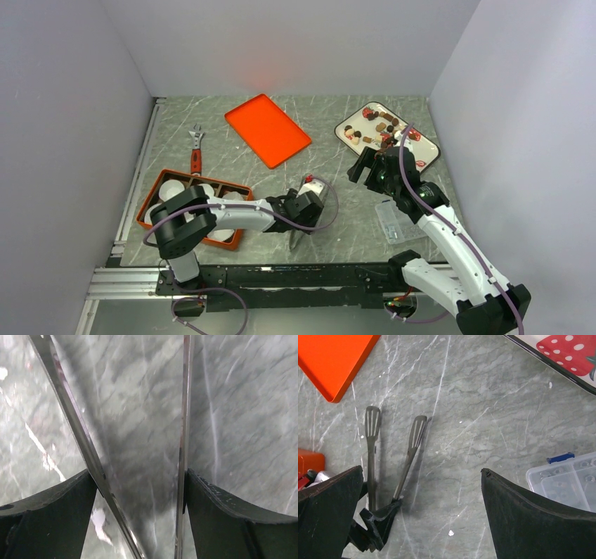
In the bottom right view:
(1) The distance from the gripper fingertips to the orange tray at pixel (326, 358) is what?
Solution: approx. 41.4 centimeters
